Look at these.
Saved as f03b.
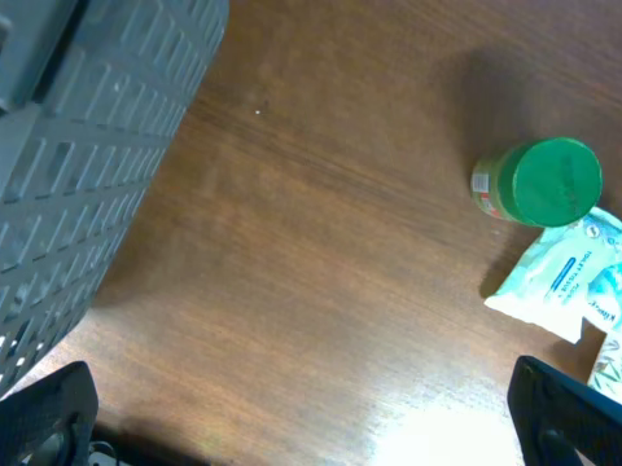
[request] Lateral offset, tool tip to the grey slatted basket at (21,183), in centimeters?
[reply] 11.1 centimeters to the left
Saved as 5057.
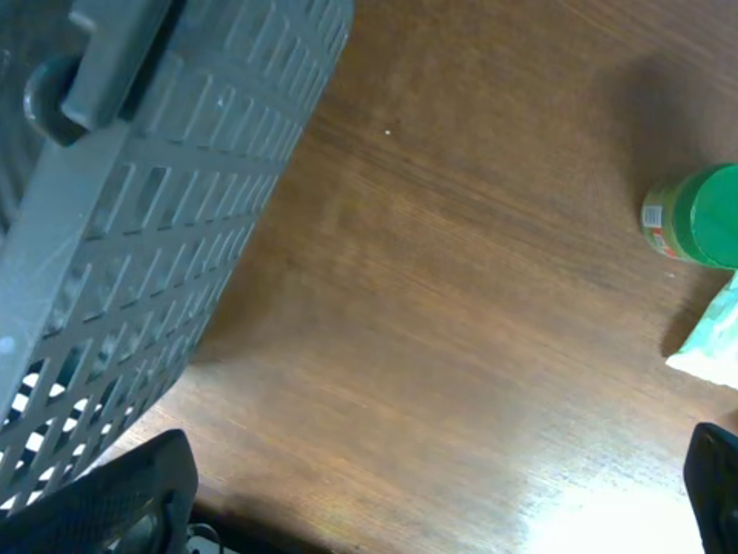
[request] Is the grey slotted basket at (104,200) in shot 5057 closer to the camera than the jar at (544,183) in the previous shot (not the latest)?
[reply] yes
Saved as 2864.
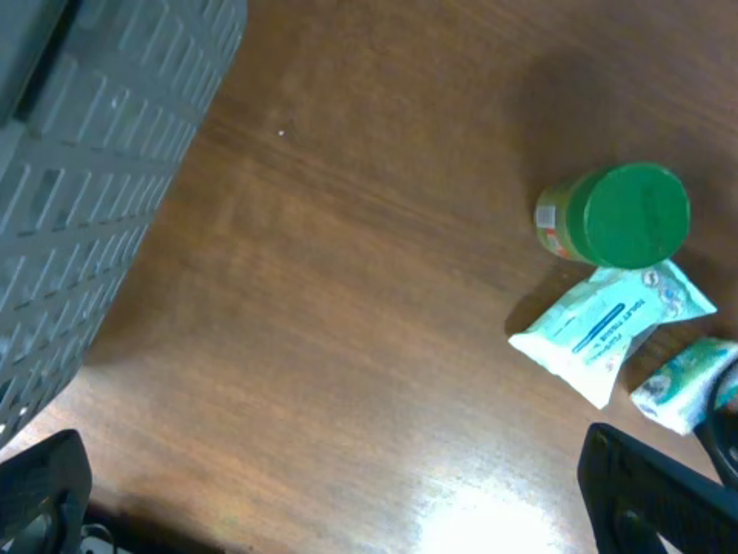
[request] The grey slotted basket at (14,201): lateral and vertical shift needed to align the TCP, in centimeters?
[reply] 10.9 centimeters to the left, 2.2 centimeters up
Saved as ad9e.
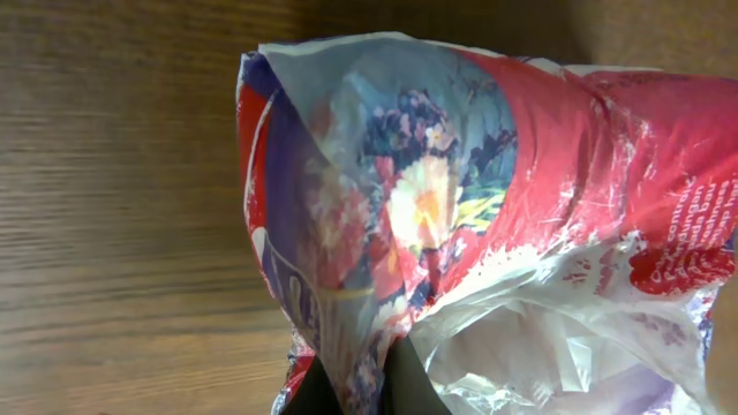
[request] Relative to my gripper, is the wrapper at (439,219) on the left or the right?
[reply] right
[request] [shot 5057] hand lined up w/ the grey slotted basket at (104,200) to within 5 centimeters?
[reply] no
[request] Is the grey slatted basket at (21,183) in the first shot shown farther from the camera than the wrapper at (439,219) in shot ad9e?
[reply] yes
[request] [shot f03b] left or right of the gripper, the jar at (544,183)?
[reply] right
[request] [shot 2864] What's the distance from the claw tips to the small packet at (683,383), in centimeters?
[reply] approx. 38.3 centimeters
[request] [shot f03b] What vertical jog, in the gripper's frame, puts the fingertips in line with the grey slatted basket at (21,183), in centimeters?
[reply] 1.8 centimeters up
